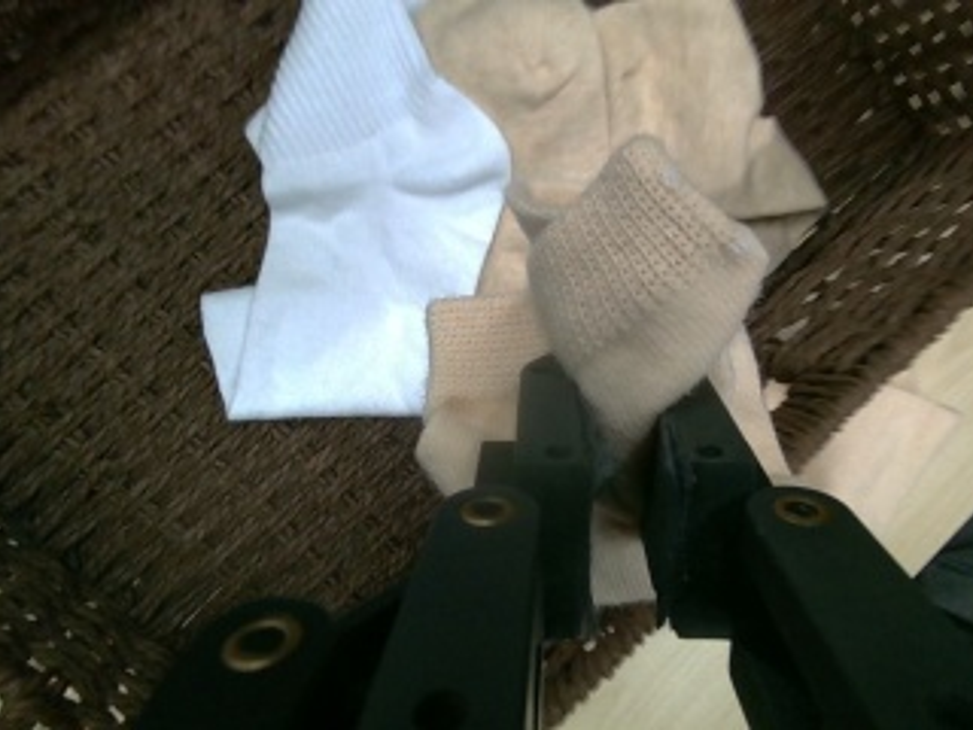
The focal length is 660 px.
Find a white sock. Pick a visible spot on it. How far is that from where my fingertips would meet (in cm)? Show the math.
Where the fingertips would meet: pixel (601, 409), depth ≈ 11.4 cm
White sock: pixel (381, 147), depth ≈ 23.3 cm
Ahead = object depth - fingertip depth = 23.3 - 11.4 = 11.9 cm
Right of the fingertips ≈ -6.7 cm
Down from the fingertips ≈ -8.4 cm
Straight-line distance = sqrt(ahead^2 + right^2 + down^2) = sqrt(11.9^2 + (-6.7)^2 + (-8.4)^2) = 16.0 cm
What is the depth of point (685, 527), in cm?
8.0
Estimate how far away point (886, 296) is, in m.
0.209
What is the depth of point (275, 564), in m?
0.249
